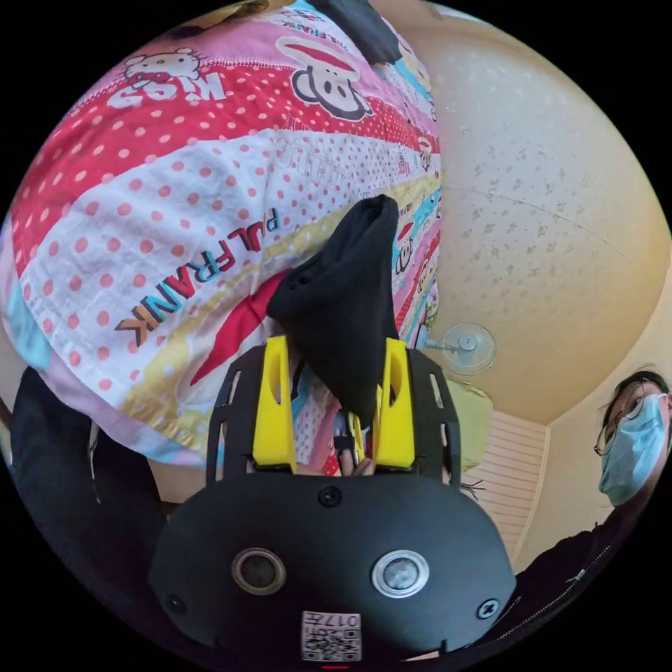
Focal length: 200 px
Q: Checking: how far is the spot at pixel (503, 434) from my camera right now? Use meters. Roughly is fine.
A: about 1.87 meters
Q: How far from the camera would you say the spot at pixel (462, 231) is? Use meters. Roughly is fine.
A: about 1.02 meters
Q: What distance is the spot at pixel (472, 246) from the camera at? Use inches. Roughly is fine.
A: about 42 inches
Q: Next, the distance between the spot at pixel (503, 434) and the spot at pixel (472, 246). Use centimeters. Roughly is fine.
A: about 236 centimeters
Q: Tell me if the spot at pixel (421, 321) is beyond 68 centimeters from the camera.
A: yes
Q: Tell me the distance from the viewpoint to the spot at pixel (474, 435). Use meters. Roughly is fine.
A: about 1.75 meters
